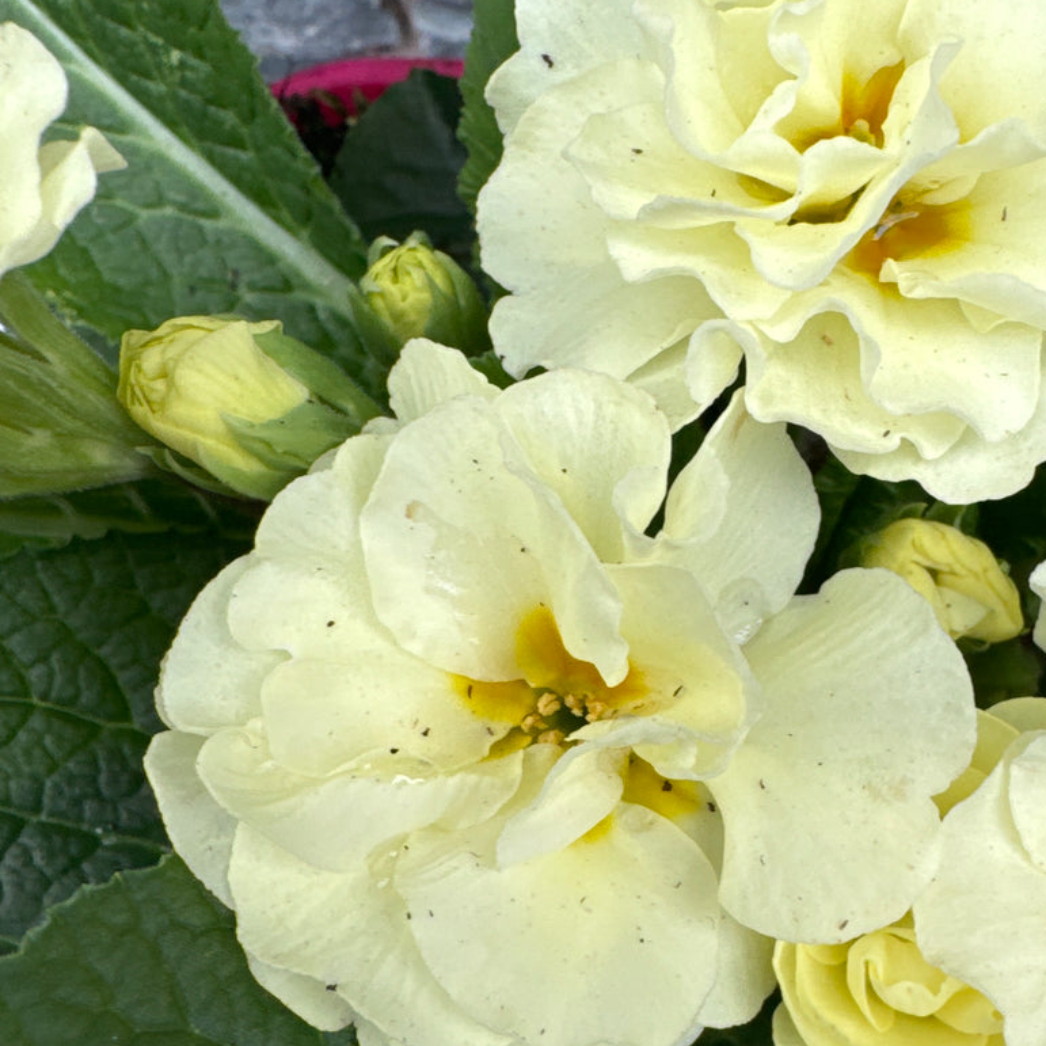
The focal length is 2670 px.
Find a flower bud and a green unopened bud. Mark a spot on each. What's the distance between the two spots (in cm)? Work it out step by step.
Flower bud: at (893, 1042), depth ~ 17.3 cm
Green unopened bud: at (236, 399), depth ~ 17.4 cm
Offset in the image plane ~ 6.0 cm
Depth offset = 17.4 - 17.3 = 0.1 cm
Straight-line distance = sqrt(offset in the image plane**2 + depth offset**2) = sqrt(6.0**2 + 0.1**2) = 6.0 cm
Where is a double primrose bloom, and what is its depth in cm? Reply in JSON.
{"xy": [547, 733], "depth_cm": 16.6}
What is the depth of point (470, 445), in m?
0.155
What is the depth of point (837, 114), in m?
0.168
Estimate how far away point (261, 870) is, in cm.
16.1
